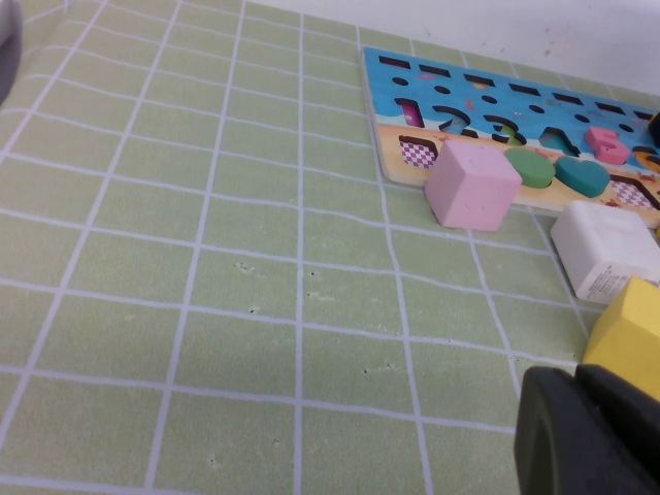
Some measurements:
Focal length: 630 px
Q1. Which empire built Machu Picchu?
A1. The Inca Empire built Machu Picchu in the 15th century.

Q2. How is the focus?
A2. The picture is reasonably sharp, with the grid lines and blocks clearly visible.

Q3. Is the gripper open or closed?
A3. It's hard to tell, because only a dark part at the bottom right corner is in view.

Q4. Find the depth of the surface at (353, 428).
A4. 0.215 m

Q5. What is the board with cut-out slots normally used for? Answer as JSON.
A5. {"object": "board with cut-out slots", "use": "fitting matching pieces into the slots as a puzzle or toy"}

